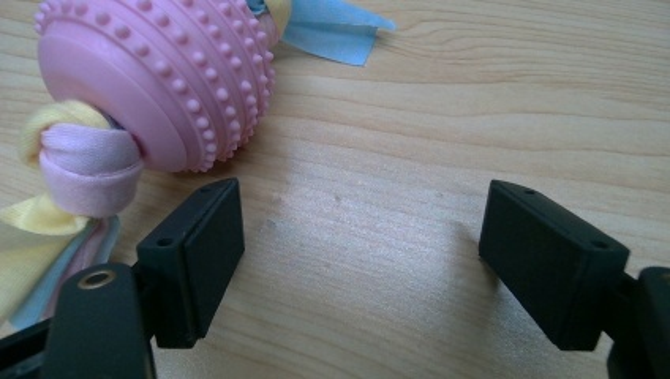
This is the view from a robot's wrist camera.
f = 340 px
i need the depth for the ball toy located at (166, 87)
76 millimetres or so.
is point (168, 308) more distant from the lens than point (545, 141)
no
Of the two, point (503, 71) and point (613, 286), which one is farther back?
Point (503, 71) is the farther one.
